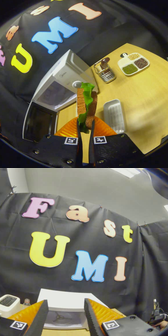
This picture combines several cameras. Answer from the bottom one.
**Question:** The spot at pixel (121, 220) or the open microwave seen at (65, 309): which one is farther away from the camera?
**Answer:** Given the spot at pixel (121, 220) and the open microwave seen at (65, 309), the farther one from the lens is the spot at pixel (121, 220).

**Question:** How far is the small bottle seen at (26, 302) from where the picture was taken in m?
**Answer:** The image puts the small bottle seen at (26, 302) at a depth of 0.406 meters.

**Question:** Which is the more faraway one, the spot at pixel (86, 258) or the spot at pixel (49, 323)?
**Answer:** From the camera's viewpoint, the farther of the spot at pixel (86, 258) and the spot at pixel (49, 323) is the spot at pixel (86, 258).

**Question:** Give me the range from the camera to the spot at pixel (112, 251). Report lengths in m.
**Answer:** In this image, the depth of the spot at pixel (112, 251) is roughly 1.024 meters.

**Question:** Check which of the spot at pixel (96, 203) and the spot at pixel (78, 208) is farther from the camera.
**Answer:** For the spot at pixel (96, 203) versus the spot at pixel (78, 208), the deeper object is the spot at pixel (96, 203).

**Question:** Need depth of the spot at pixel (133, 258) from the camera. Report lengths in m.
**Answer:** Looking through the camera, the spot at pixel (133, 258) is about 1.127 meters away.

